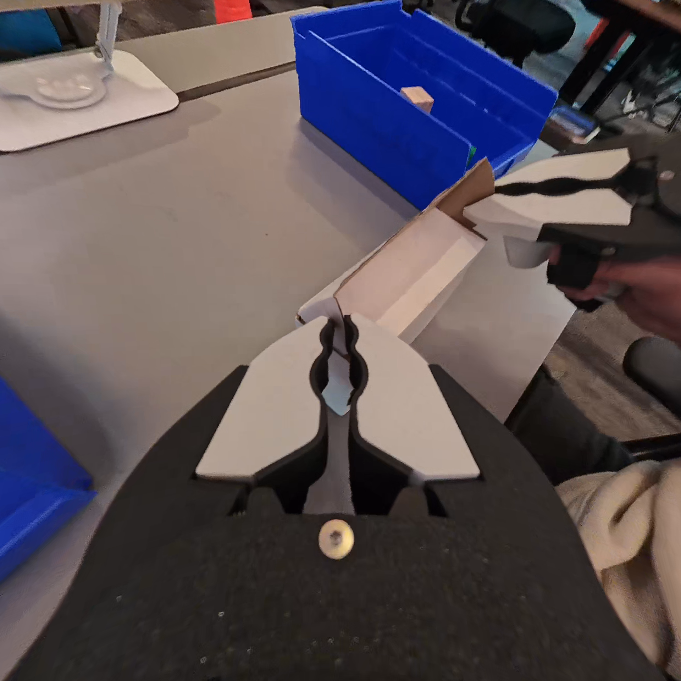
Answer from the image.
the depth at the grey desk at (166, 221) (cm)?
The grey desk at (166, 221) sits about 31.3 centimeters away.

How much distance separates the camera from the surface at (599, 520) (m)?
About 0.248 meters.

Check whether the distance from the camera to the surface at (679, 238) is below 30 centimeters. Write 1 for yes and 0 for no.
1

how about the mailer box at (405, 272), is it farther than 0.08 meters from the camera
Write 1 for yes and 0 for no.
1

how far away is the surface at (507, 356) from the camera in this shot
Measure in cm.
Maybe 30.4 centimeters.

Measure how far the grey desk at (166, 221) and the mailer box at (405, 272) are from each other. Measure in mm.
It comes to 283 millimeters.

